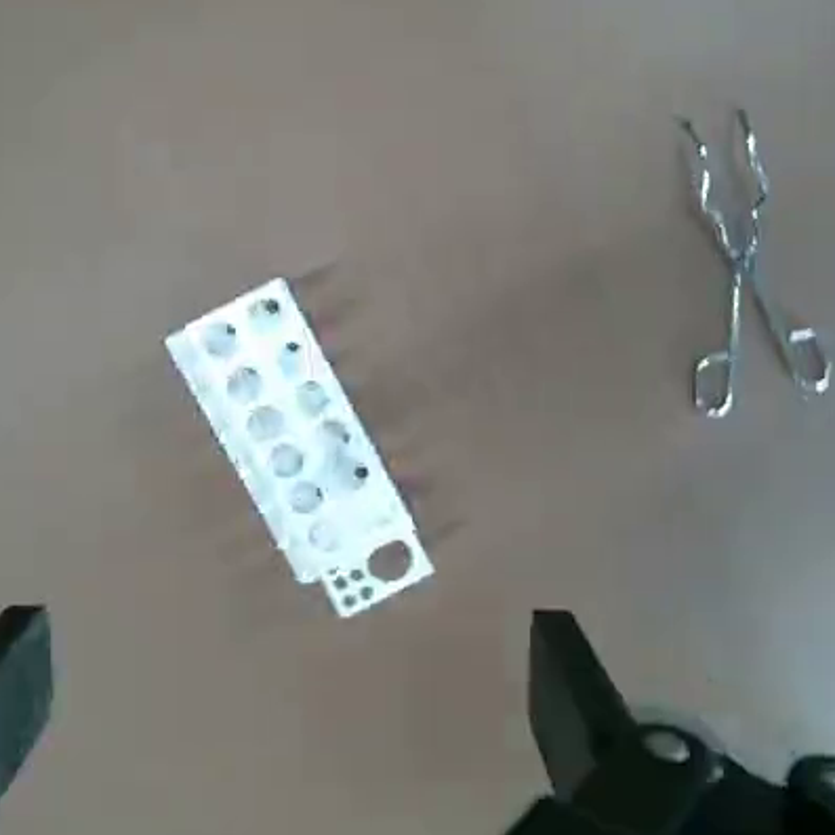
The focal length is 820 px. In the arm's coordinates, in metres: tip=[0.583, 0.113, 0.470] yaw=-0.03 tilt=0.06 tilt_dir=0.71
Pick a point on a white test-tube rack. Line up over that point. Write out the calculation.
White test-tube rack: at (297, 451)
Where the gripper would land: (311, 385)
Error right in the image ≈ -0.009 m
Error up in the image ≈ -0.043 m
Image right, in the arm's axes = (cos(yaw), sin(yaw)) = (cos(-0.03), sin(-0.03)) = (1.000, -0.030)
Image up, in the arm's axes = (-sin(yaw), cos(yaw)) = (0.030, 1.000)
Move = error right · image right + error up · image up = -0.009 · (1.000, -0.030) + (-0.043) · (0.030, 1.000) = (-0.010, -0.043) m
Goal = tip + move = (0.583, 0.113) + (-0.010, -0.043) = (0.573, 0.070) m
Distance to move = √((-0.010)² + (-0.043)²) = 0.044 m
Lined up before moving (within 0.02 m)? 0.044 ≥ 0.02, so no
